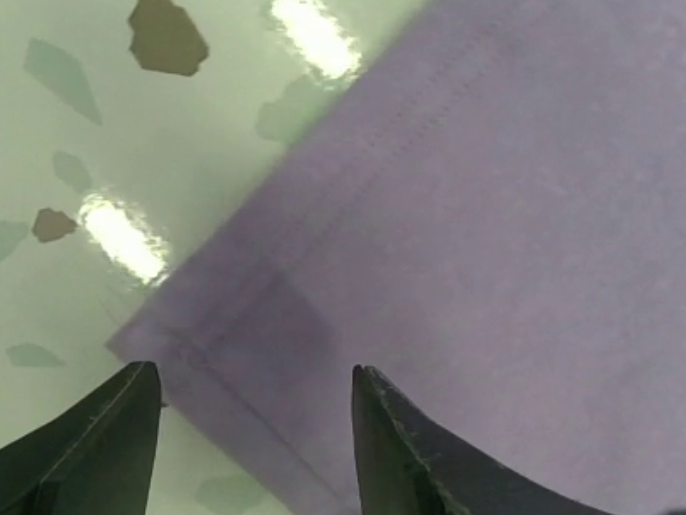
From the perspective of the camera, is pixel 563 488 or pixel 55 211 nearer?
pixel 55 211

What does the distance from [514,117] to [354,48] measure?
0.04 m

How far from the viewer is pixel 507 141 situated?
0.17 m

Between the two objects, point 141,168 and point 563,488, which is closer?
point 141,168

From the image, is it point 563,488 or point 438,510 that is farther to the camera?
point 563,488

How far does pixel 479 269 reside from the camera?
171mm

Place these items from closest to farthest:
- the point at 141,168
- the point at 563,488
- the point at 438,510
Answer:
the point at 438,510 < the point at 141,168 < the point at 563,488

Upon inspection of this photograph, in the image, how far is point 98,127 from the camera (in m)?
0.16

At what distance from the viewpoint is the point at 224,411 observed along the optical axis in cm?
17.2

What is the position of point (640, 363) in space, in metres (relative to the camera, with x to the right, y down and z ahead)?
(0.077, 0.027, 0.177)

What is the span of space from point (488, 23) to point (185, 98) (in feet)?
0.24

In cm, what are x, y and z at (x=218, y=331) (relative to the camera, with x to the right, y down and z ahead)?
(-3.2, 1.9, 16.9)

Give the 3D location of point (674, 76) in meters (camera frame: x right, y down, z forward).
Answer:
(0.080, -0.044, 0.167)

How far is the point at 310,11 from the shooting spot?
158 millimetres

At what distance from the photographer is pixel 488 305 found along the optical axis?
0.17 m

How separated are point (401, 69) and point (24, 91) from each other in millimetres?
91

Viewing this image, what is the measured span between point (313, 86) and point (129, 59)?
0.04 meters

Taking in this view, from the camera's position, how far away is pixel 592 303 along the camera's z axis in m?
0.17

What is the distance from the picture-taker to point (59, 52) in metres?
0.15

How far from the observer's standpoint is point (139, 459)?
0.404 feet

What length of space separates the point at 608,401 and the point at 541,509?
4.51 inches

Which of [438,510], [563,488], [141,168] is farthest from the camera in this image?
[563,488]

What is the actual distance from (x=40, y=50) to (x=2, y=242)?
4.8 centimetres
